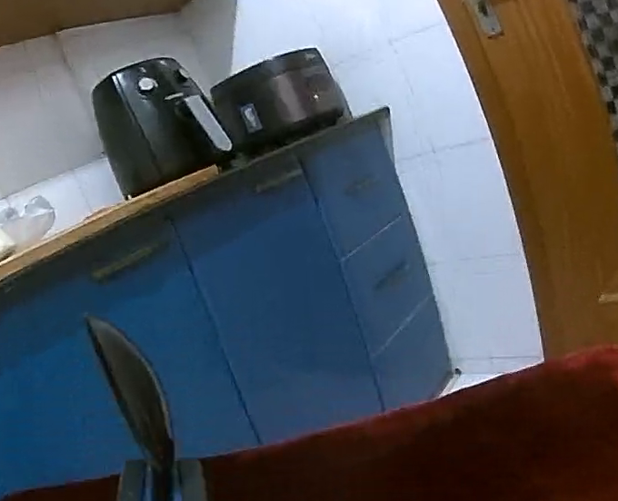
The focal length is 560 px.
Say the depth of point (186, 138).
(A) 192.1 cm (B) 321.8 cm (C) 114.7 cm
C

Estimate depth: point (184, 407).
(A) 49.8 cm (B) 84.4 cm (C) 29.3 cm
B

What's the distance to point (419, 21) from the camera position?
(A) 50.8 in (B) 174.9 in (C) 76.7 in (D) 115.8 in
A

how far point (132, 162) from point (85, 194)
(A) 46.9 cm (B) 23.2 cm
B

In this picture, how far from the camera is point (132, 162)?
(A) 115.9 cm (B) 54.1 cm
A

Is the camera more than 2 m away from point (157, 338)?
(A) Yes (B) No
B

